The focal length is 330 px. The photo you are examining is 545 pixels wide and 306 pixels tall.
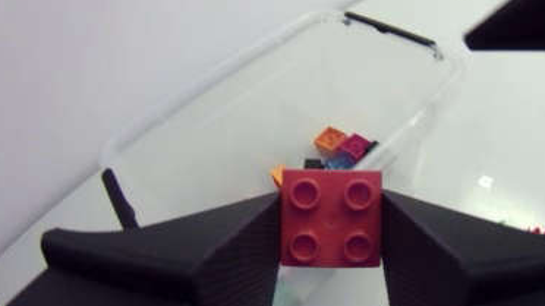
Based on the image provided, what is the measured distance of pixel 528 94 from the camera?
0.401 metres

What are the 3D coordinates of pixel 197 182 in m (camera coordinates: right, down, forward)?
(-0.080, 0.032, 0.344)

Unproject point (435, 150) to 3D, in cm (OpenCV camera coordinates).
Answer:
(20.9, 0.0, 39.2)

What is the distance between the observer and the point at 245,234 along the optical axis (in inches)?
2.74

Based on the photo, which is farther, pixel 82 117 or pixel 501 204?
pixel 82 117

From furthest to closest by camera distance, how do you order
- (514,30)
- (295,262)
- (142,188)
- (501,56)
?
(501,56)
(142,188)
(514,30)
(295,262)

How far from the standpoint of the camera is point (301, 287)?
0.280m

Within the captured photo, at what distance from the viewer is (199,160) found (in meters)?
0.334

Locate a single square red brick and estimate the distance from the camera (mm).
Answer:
(333, 218), 99 mm

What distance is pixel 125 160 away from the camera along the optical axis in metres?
0.283

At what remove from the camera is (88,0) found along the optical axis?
0.394m

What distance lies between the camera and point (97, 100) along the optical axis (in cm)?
48.5

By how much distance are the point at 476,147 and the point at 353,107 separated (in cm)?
17.5

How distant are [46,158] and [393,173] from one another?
0.527 metres

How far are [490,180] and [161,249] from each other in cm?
40.1

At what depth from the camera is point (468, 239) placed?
2.02 inches

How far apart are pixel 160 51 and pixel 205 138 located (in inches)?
10.46

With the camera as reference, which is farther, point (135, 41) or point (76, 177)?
point (76, 177)
